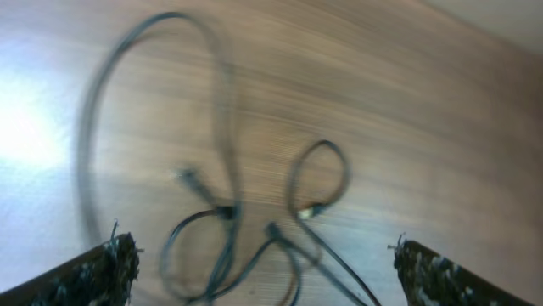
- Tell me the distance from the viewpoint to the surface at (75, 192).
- around 0.271 m
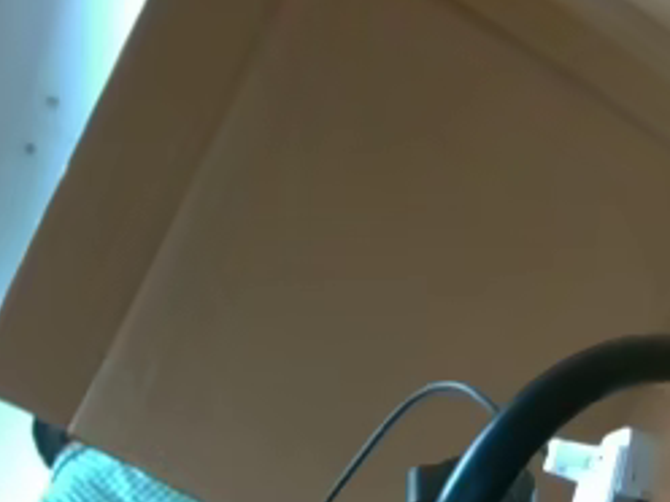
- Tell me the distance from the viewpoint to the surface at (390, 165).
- around 1.069 m
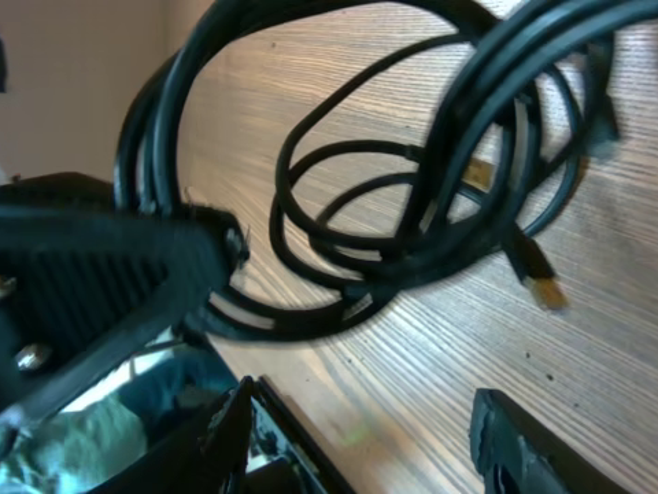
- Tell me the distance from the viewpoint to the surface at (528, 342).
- around 0.254 m
